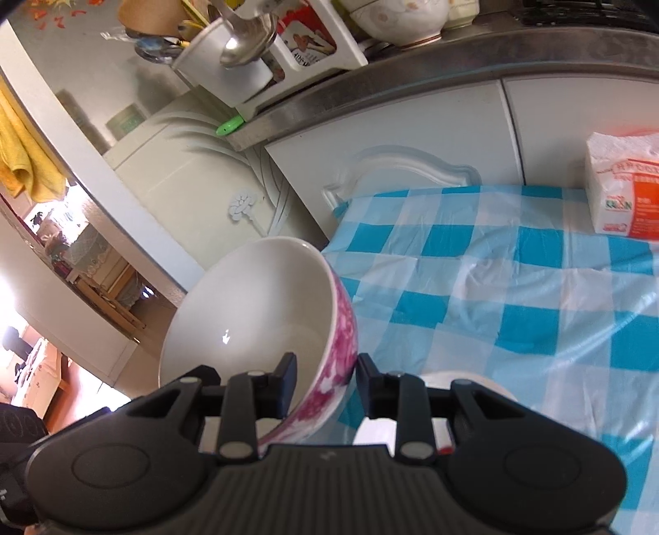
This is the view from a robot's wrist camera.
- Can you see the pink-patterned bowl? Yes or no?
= yes
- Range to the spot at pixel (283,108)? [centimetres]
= 37.1
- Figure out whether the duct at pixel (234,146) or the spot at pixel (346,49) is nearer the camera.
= not in view
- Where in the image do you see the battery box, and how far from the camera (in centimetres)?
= battery box not found
